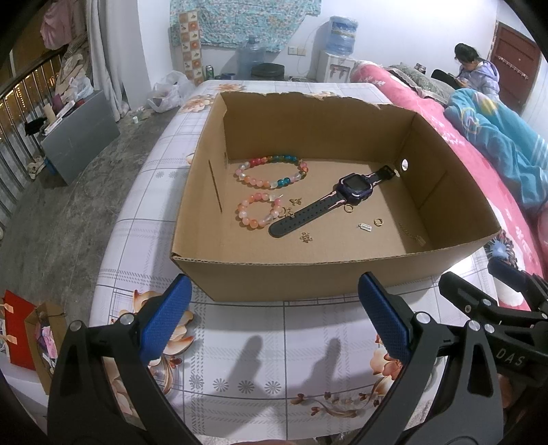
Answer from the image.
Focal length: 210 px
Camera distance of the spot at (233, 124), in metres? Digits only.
0.260
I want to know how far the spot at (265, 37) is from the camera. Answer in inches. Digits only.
55.2
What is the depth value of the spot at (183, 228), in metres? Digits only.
0.120
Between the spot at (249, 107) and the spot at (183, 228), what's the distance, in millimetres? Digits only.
194
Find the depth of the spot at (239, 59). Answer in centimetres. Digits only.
154.1
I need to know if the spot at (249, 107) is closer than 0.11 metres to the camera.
No.
